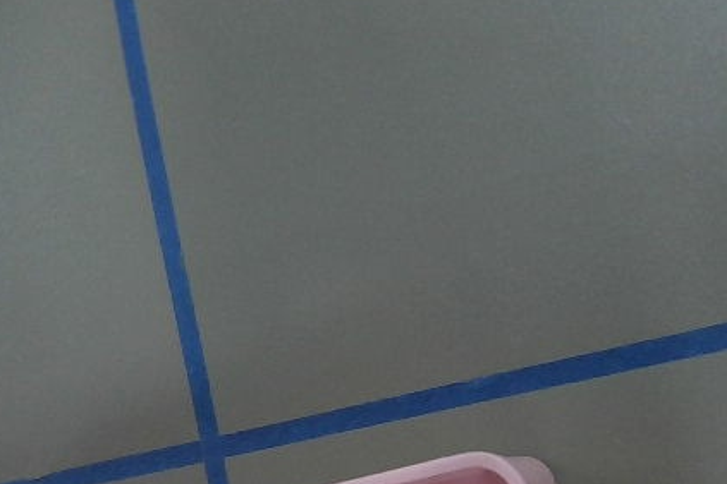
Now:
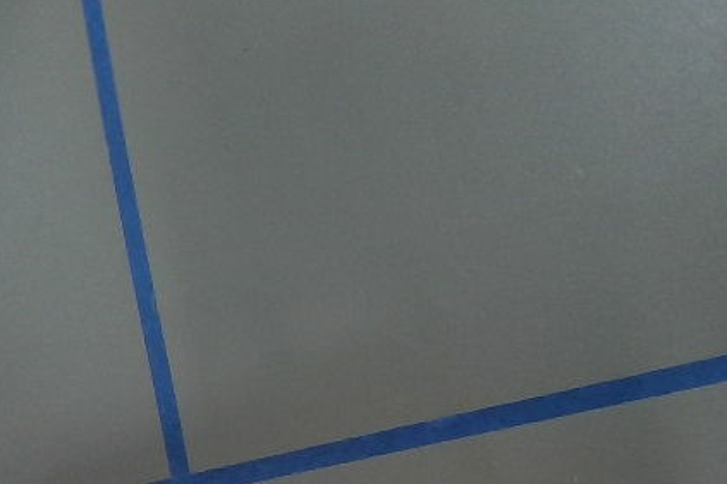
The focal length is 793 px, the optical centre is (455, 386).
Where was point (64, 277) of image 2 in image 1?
[88, 234]
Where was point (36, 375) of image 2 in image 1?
[61, 334]
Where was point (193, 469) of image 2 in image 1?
[222, 431]
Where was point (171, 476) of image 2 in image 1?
[199, 438]
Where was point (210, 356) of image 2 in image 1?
[239, 314]
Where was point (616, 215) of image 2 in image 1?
[663, 166]
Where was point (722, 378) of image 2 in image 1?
out of view
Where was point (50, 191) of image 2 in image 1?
[73, 145]
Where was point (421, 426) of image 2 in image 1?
[458, 386]
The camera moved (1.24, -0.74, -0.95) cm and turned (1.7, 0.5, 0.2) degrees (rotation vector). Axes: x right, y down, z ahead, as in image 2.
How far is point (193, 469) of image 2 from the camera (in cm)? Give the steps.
In image 1: (222, 431)
Lens distortion: small
Without the rotation = (222, 431) rotated by (-1.7, -0.5, -0.2) degrees = (214, 456)
Shift in x = 214 - 193 = 21 px
Pixels from centre = 214 - 455 = -241 px
Depth = (focal length × move right - pixels from centre × move ahead) / shift = (793 × 1.24 - (-241) × (-0.95)) / 21 = (983.32 - 228.95) / 21 = 754.37 / 21 = 35.9 cm
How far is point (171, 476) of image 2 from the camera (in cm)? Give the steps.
In image 1: (199, 438)
Lens distortion: small
Without the rotation = (199, 438) rotated by (-1.7, -0.5, -0.2) degrees = (191, 463)
Shift in x = 191 - 171 = 20 px
Pixels from centre = 191 - 455 = -264 px
Depth = (focal length × move right - pixels from centre × move ahead) / shift = (793 × 1.24 - (-264) × (-0.95)) / 20 = (983.32 - 250.8) / 20 = 732.52 / 20 = 36.6 cm
